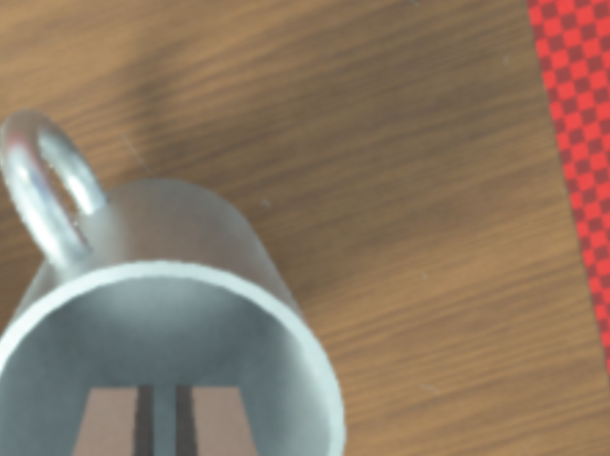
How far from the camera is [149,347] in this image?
0.250 metres

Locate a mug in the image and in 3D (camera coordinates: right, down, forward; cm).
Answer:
(144, 344), at (-5.9, 4.2, 24.9)

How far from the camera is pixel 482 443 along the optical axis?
0.953ft

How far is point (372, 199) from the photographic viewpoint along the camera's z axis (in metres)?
0.258

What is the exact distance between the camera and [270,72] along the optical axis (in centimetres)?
24.0

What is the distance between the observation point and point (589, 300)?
0.934 feet

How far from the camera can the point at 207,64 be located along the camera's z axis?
235 millimetres

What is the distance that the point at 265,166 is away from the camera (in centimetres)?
24.7
